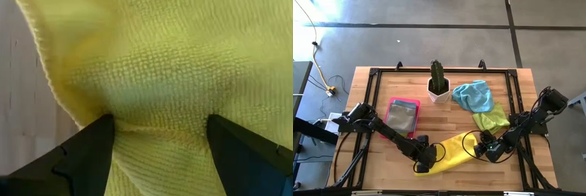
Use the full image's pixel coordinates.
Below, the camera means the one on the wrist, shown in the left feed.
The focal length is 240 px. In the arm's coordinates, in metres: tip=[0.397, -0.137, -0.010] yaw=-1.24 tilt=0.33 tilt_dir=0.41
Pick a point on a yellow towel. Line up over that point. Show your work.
Yellow towel: at (159, 124)
Spot straight below the gripper: (165, 126)
Error right in the image ≈ -0.003 m
Error up in the image ≈ 0.001 m
Image right, in the arm's axes = (cos(yaw), sin(yaw)) = (cos(-1.24), sin(-1.24)) = (0.325, -0.946)
Image up, in the arm's axes = (-sin(yaw), cos(yaw)) = (0.946, 0.325)
Move = error right × image right + error up × image up = -0.003 × (0.325, -0.946) + 0.001 × (0.946, 0.325) = (0.000, 0.003) m
Goal = tip + move = (0.397, -0.137) + (0.000, 0.003) = (0.397, -0.134) m
Distance to move = √(0.000² + 0.003²) = 0.003 m
Lined up to begin with (within 0.02 m)? 0.003 < 0.02, so yes
